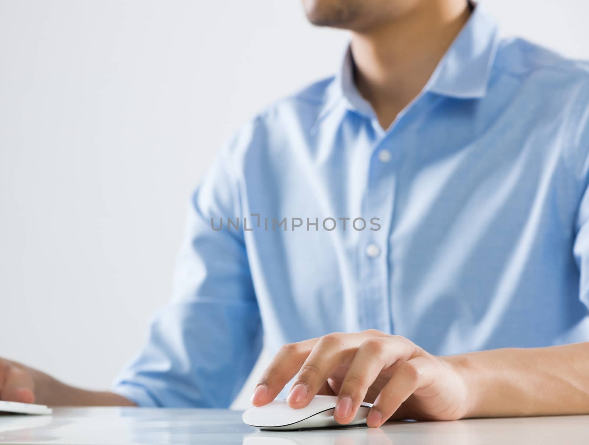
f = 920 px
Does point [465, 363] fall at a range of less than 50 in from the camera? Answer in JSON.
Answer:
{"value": true}
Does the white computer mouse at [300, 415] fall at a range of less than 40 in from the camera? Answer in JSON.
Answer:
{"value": true}
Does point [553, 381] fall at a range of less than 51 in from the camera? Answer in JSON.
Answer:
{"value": true}
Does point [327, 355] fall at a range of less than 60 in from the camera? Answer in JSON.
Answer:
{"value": true}
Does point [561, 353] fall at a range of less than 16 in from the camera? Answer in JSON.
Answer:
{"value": false}
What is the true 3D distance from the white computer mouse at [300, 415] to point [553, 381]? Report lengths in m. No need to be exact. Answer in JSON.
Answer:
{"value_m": 0.28}
